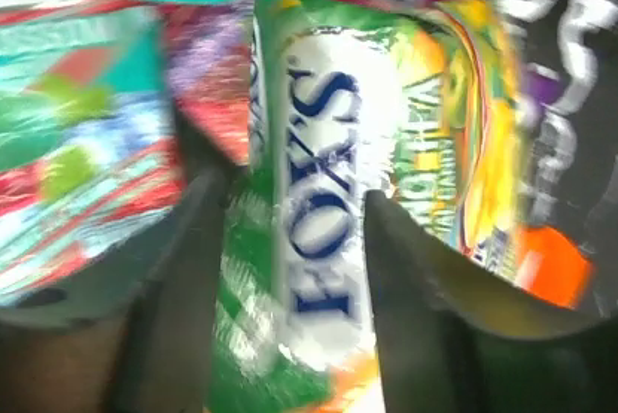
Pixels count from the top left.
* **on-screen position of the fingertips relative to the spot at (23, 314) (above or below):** above
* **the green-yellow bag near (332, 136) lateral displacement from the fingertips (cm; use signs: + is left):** -1.1
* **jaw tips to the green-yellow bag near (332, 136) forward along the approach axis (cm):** 2.0
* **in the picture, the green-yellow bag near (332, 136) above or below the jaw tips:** above
